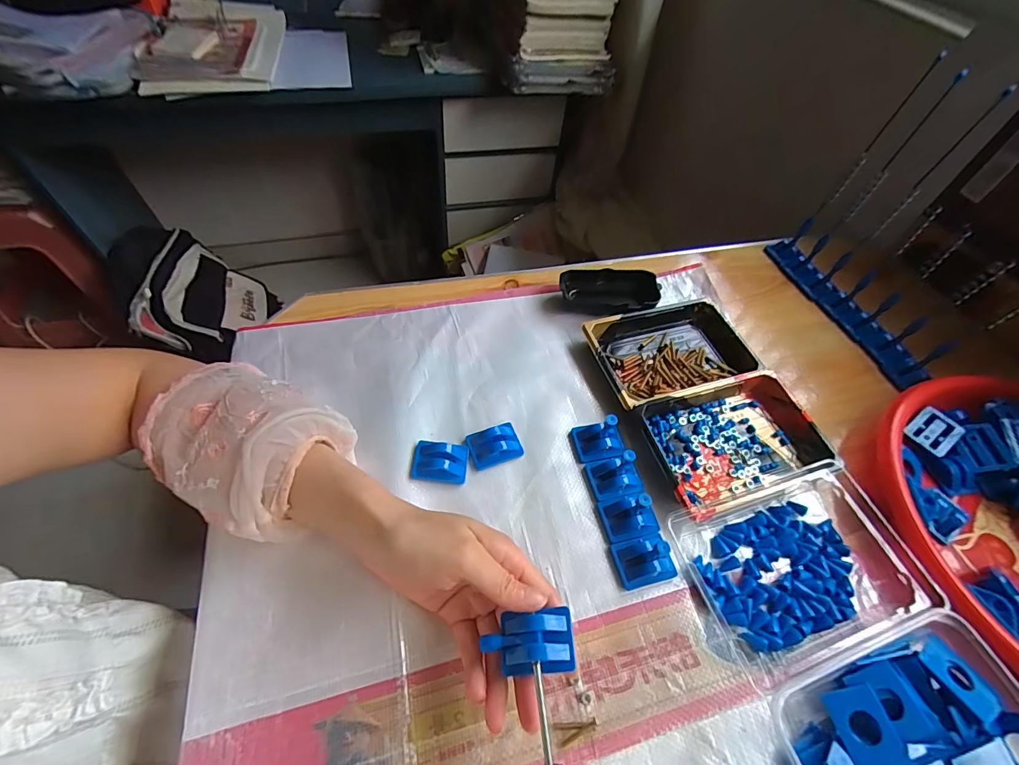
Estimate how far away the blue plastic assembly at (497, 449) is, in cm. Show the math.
Edge pixels: (469, 457), (519, 440)
True span: about 4.7 cm
Apparent span = sqrt((519 - 469)^2 + (457 - 440)^2) = 53 px
Focal length: about 430 px
Distance = focal length * true span / apparent span = 430 * 4.7 / 53 = 38.1 cm
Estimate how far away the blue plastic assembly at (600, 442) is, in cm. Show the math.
Edge pixels: (572, 448), (620, 433)
True span: about 4.4 cm
Apparent span = sqrt((620 - 572)^2 + (448 - 433)^2) = 50 px
Distance = focal length * true span / apparent span = 430 * 4.4 / 50 = 37.8 cm
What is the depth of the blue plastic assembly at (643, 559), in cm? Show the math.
Edge pixels: (613, 567), (670, 551)
True span: about 4.5 cm
Apparent span = sqrt((670 - 613)^2 + (567 - 551)^2) = 59 px
Distance = focal length * true span / apparent span = 430 * 4.5 / 59 = 32.8 cm
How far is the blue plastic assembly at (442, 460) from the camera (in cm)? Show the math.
Edge pixels: (410, 463), (467, 463)
True span: about 4.8 cm
Apparent span = 467 - 410 = 57 px
Distance = focal length * true span / apparent span = 430 * 4.8 / 57 = 36.2 cm
